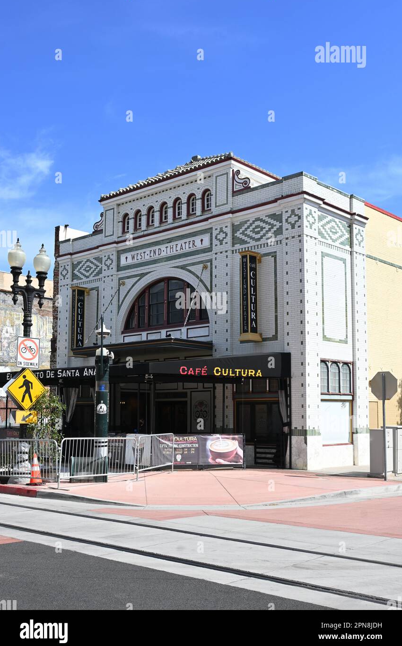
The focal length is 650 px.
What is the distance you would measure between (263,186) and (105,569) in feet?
65.8

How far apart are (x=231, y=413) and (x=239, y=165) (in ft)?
34.2

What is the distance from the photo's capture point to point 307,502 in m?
15.4

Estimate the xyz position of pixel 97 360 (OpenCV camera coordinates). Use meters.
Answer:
(-3.03, 1.09, 19.03)

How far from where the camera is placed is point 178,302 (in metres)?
28.8

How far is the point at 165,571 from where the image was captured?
7.98 metres

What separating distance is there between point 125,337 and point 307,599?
80.5ft

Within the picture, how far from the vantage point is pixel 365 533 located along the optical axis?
1079cm

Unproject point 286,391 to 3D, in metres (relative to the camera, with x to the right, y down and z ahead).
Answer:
(3.14, 2.50, 23.76)

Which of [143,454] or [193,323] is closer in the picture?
[143,454]

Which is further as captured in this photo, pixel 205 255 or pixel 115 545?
pixel 205 255

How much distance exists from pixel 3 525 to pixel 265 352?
14788 millimetres

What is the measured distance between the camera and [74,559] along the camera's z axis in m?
8.64

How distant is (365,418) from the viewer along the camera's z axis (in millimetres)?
26091

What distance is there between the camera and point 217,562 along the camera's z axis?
8.44 metres

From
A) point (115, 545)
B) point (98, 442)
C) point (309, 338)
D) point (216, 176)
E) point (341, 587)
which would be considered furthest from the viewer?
point (216, 176)

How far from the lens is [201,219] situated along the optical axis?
28066 mm

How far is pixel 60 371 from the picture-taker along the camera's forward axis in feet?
88.2

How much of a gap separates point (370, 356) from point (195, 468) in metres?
9.64

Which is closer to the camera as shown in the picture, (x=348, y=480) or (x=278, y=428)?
(x=348, y=480)

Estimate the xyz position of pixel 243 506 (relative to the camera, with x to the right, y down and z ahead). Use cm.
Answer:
(94, 410, 1448)

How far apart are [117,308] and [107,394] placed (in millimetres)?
12547

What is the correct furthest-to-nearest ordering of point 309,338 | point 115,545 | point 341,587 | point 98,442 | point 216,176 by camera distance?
point 216,176
point 309,338
point 98,442
point 115,545
point 341,587
